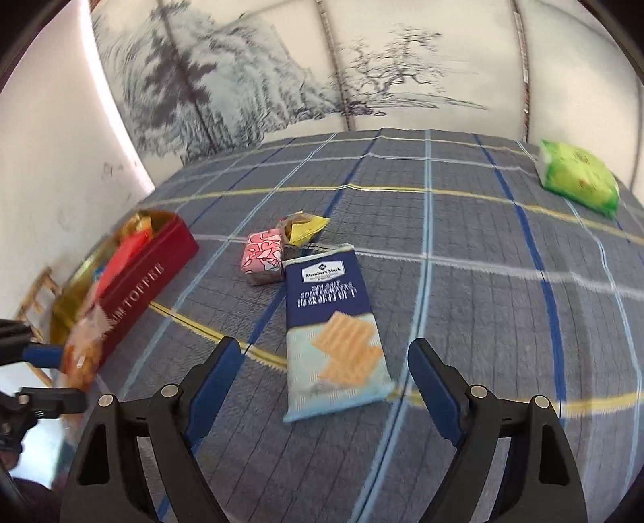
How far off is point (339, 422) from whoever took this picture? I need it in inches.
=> 4.6
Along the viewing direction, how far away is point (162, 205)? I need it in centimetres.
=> 45.4
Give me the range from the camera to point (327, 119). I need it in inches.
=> 23.9
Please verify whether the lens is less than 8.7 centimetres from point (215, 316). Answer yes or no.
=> no
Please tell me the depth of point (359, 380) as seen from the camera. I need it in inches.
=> 4.6
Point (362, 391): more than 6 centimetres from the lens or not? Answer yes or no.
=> yes
